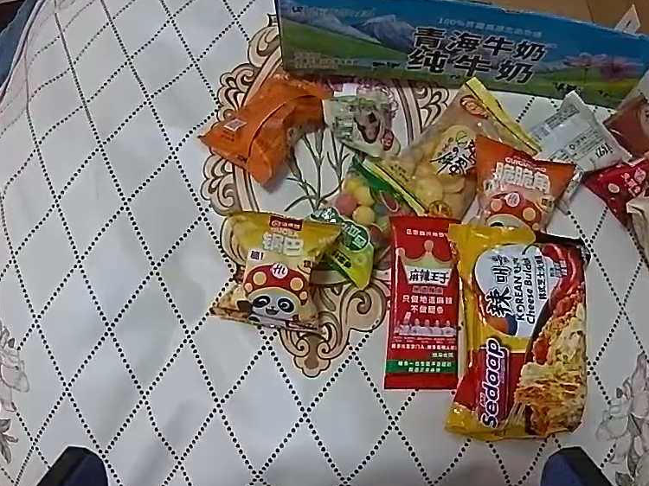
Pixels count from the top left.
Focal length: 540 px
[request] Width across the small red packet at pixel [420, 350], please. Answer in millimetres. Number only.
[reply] 52
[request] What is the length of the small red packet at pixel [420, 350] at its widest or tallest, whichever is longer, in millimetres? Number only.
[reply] 131
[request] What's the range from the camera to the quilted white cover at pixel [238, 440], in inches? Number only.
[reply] 15.2
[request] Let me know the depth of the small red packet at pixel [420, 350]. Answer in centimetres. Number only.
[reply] 39.1
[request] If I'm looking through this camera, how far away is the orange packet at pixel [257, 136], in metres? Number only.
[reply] 0.406
